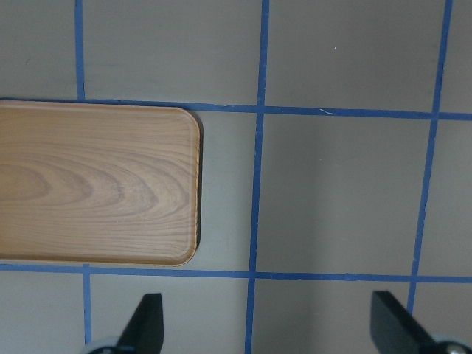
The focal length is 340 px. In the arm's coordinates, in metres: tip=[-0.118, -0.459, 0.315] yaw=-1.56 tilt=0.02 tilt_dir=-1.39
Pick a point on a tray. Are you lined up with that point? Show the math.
Tray: at (88, 184)
Spot straight below the gripper: (243, 193)
Gap right in the picture ≈ -0.215 m
Gap up in the picture ≈ 0.019 m
Picture right, in the arm's axes = (cos(yaw), sin(yaw)) = (cos(-1.56), sin(-1.56)) = (0.011, -1.000)
Picture up, in the arm's axes = (-sin(yaw), cos(yaw)) = (1.000, 0.011)
Move = gap right · picture right + gap up · picture up = -0.215 · (0.011, -1.000) + 0.019 · (1.000, 0.011) = (0.017, 0.215) m
Goal = tip + move = (-0.118, -0.459) + (0.017, 0.215) = (-0.101, -0.244) m
Length of the move = √(0.017² + 0.215²) = 0.216 m
Lined up (within 0.02 m)? 0.216 ≥ 0.02, so no
